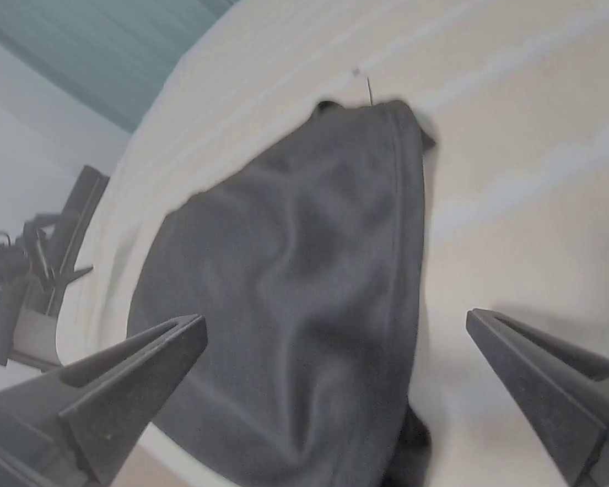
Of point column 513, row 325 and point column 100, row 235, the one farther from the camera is point column 100, row 235.
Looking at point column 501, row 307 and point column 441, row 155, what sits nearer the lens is point column 501, row 307.
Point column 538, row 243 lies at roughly 10 centimetres from the camera.
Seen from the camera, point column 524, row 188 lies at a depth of 10 centimetres.
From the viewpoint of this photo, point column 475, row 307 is 11 centimetres away.
